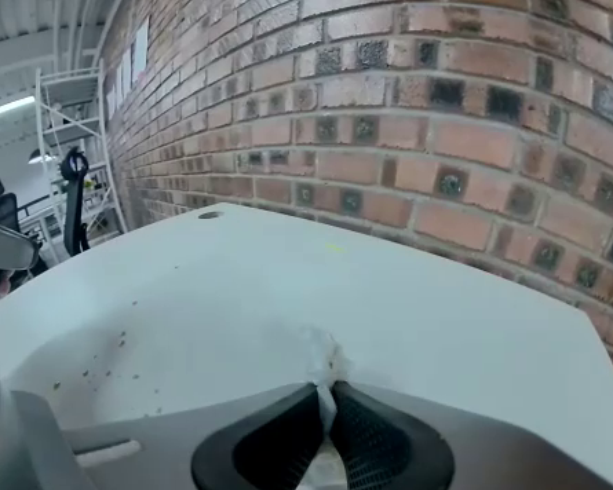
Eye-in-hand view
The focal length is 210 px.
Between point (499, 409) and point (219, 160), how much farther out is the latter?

19 inches

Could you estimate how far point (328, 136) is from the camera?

14 inches

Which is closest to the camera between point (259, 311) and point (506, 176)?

point (259, 311)

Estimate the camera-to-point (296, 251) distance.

11 inches

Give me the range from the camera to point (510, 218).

8 inches

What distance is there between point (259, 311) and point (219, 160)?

20 inches

